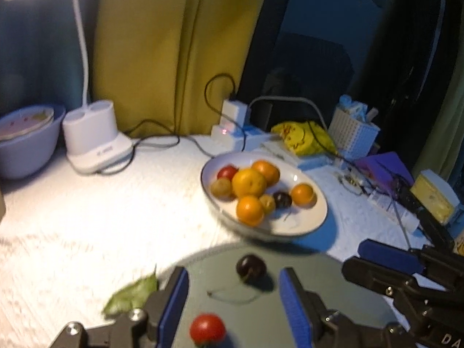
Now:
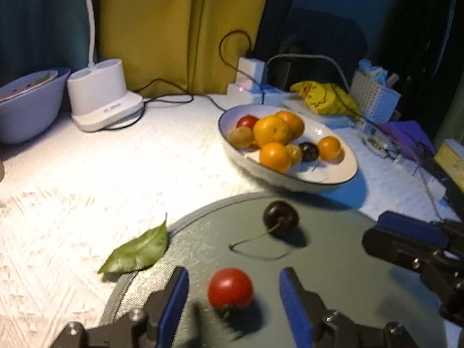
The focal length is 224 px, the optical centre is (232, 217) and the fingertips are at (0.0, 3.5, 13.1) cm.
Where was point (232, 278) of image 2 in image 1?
[208, 320]
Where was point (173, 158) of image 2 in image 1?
[160, 208]
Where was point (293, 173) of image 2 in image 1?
[266, 222]
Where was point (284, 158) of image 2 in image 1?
[257, 212]
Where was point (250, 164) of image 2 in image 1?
[227, 216]
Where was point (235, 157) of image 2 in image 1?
[214, 210]
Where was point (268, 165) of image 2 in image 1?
[242, 219]
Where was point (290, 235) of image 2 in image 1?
[260, 282]
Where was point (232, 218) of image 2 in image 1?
[210, 268]
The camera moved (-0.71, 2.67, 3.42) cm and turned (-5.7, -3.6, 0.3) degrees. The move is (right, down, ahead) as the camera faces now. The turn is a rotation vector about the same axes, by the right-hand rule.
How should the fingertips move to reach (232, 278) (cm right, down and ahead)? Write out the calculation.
In image 1: (208, 320)
Lens distortion: too large to triangulate
Depth by eye: about 12.1 cm
Right of the camera = (x - centre x) * depth / focal length = (232 - 232) * 12.1 / 224 = 0.0 cm
Down from the camera = (y - centre y) * depth / focal length = (278 - 217) * 12.1 / 224 = 3.3 cm
Offset = (right, down, depth) - fingertips = (0.0, 3.3, 12.1) - (0.0, 3.5, 13.1) = (0.0, -0.2, -1.0) cm
Between the fingers? yes
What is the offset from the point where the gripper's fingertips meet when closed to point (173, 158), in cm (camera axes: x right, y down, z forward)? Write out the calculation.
In image 1: (160, 208)
Lens distortion: too large to triangulate
Depth by eye: about 22.8 cm
Right of the camera: about -6.3 cm
Down from the camera: about -6.4 cm
Offset = (right, down, depth) - fingertips = (-6.3, -6.4, 22.8) - (0.0, 3.5, 13.1) = (-6.3, -9.9, 9.7) cm
Between the fingers? no
